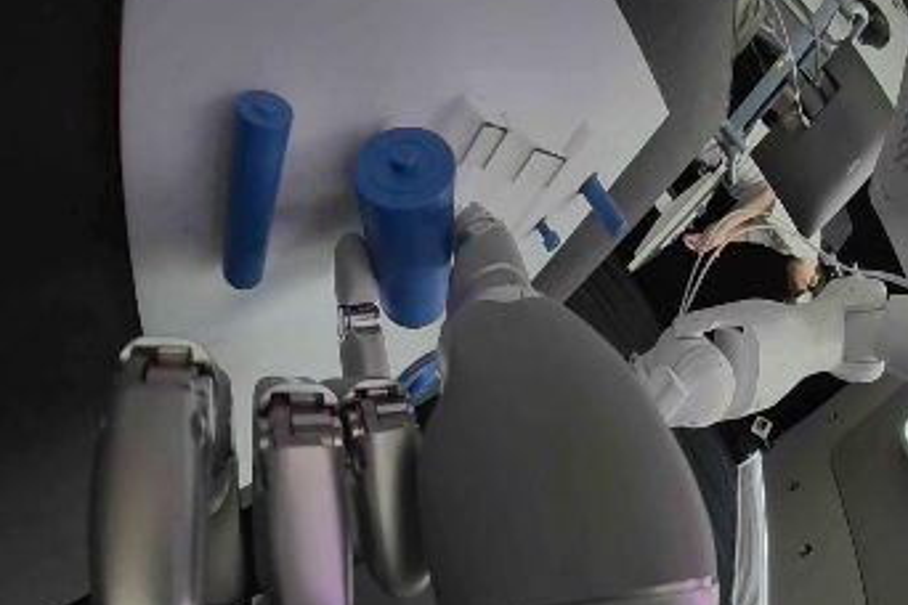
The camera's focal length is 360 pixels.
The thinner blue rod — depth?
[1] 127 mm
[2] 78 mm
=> [2] 78 mm
